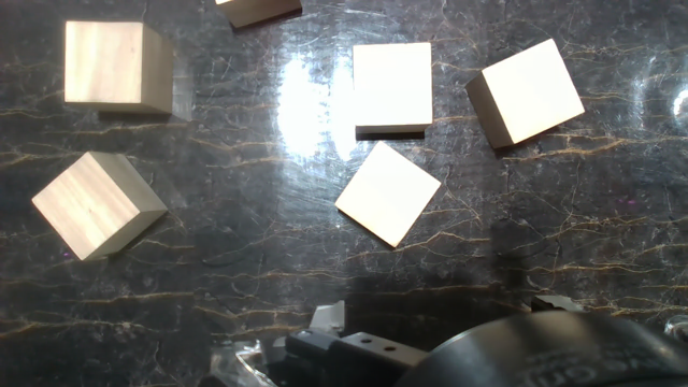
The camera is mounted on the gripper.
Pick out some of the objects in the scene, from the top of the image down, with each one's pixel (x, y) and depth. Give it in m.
1. wooden cube: [115, 67]; 0.363 m
2. wooden cube: [393, 91]; 0.367 m
3. wooden cube: [517, 98]; 0.365 m
4. wooden cube: [387, 195]; 0.366 m
5. wooden cube: [100, 203]; 0.368 m

